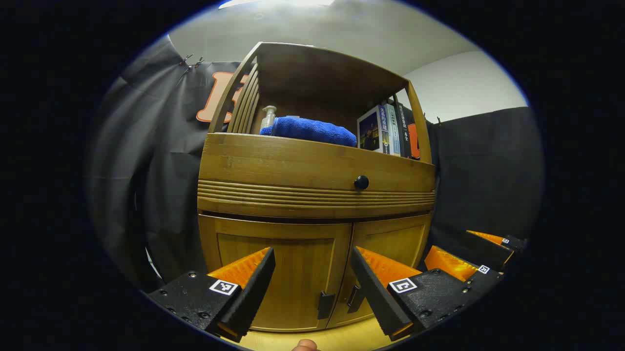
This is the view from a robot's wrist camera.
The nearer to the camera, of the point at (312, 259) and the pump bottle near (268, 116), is the point at (312, 259).
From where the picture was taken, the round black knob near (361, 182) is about 25.6 cm away.
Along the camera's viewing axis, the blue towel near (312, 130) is 27.5 cm out.
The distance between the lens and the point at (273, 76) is 46.5 cm.
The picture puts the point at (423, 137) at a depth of 37.0 cm.
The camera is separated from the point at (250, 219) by 22.4 cm.
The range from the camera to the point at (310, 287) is 24.5 cm.
